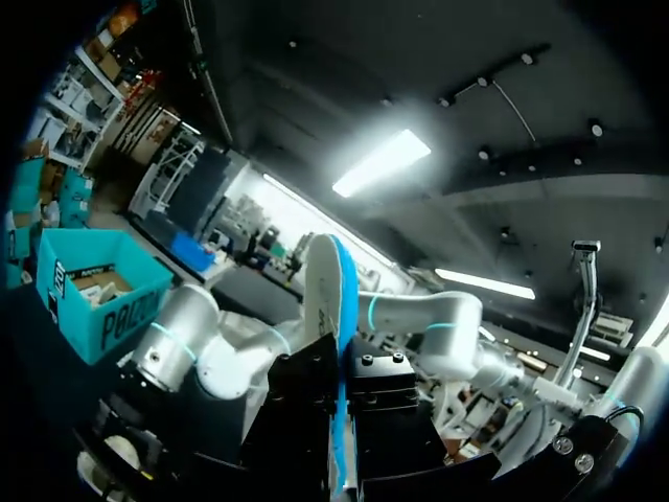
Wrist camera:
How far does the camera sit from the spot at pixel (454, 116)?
168cm

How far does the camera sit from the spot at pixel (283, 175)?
460cm

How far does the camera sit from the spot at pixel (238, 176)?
457cm

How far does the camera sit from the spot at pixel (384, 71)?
162cm

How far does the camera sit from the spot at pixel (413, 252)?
505cm

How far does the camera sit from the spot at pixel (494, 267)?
348cm

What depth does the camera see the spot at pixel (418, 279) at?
510cm

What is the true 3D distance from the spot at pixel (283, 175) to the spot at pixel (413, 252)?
348cm

